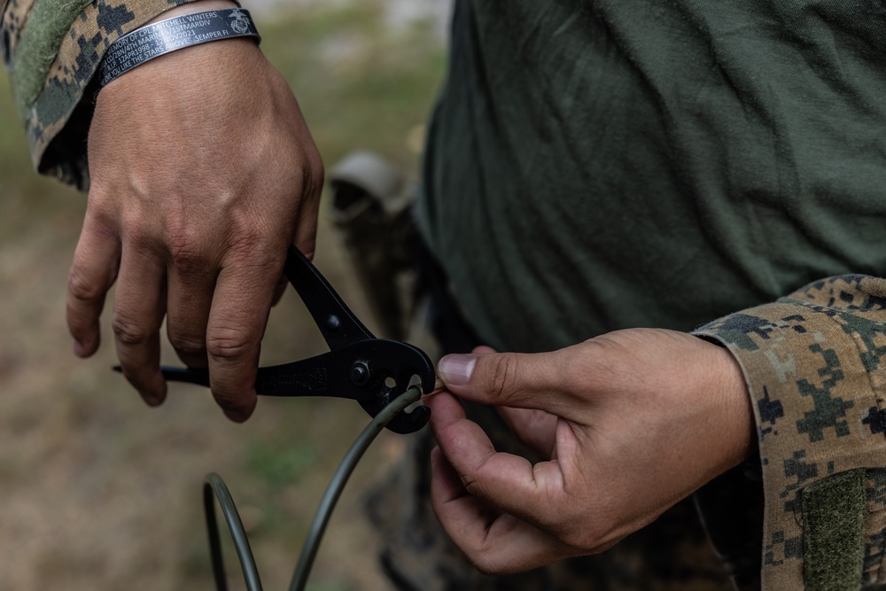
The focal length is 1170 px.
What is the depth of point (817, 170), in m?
0.483
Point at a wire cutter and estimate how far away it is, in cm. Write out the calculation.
Location: (344, 358)
Endpoints: (160, 369), (431, 387)
Size in the image = √((431 − 160)² + (387 − 369)²) = 272 px
Actual size ≈ 11.6 cm
Distance = focal length × actual size / size in the image = 1170 × 11.6 / 272 = 49.9 cm
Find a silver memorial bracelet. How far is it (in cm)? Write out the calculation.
Location: (173, 38)
Endpoints: (102, 61), (247, 15)
Size in the image = √((247 − 102)² + (61 − 15)²) = 152 px
Actual size ≈ 6.0 cm
Distance = focal length × actual size / size in the image = 1170 × 6.0 / 152 = 46.2 cm
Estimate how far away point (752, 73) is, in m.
0.479
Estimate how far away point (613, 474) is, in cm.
43.5
